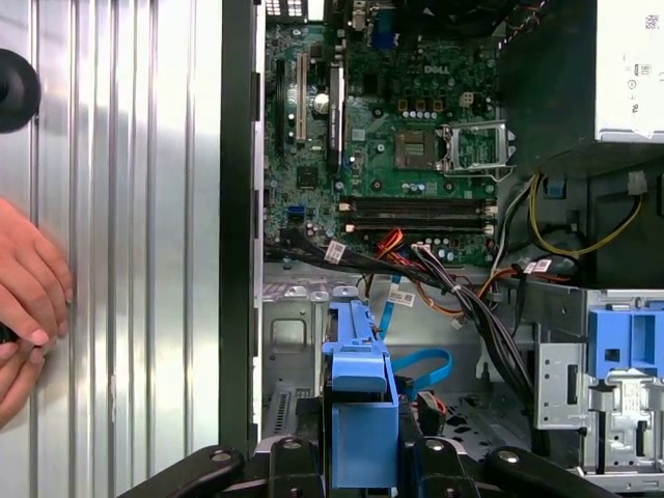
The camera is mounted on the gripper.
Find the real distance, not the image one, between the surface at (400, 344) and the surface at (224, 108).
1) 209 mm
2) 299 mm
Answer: 2)
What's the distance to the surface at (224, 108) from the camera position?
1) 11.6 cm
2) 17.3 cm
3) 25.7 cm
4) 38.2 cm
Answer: 3)
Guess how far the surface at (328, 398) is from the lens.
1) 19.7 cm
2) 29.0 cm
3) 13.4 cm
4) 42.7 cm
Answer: 3)
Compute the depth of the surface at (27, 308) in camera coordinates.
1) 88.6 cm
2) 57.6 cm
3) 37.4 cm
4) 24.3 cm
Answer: 3)
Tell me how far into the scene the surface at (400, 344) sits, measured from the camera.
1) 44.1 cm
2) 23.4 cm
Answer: 1)
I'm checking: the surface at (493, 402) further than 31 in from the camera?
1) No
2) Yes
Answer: 1)
